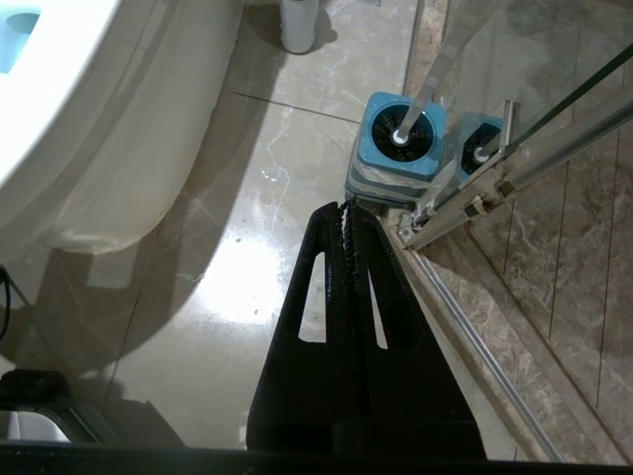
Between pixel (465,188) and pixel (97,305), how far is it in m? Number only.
0.532

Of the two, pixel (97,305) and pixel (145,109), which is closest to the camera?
pixel (145,109)

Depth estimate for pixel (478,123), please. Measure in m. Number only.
0.432

